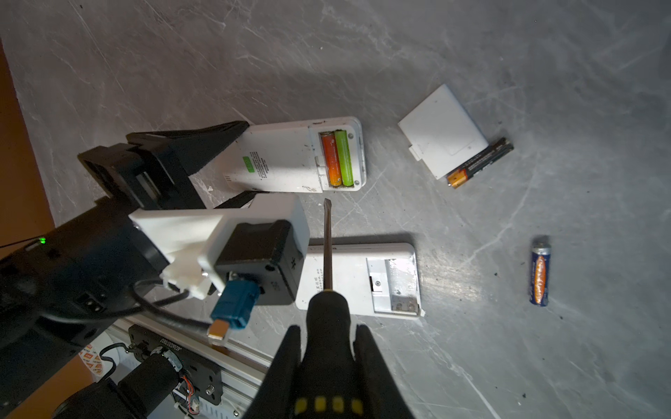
Question: Give me the direct distance from the remote control near <283, 155> to the screwdriver near <327, 239>. In centimeters, please.
Answer: 8.6

Question: Quick one: how much further out is the remote control near <283, 155> than the point at <131, 258> (centimeters)?
Answer: 6.4

Question: whats closer to the camera the point at <51, 213> or the screwdriver near <327, 239>
Answer: screwdriver near <327, 239>

Question: I need to know which is nearer the camera, the point at <70, 66> or the point at <392, 359>.
Answer: point at <392, 359>

Question: The point at <460, 14> and the point at <90, 401>: which is further from the camera?
Answer: point at <90, 401>

Question: Would the point at <221, 54> be more than 35cm from the camera in this shot?
Answer: No.

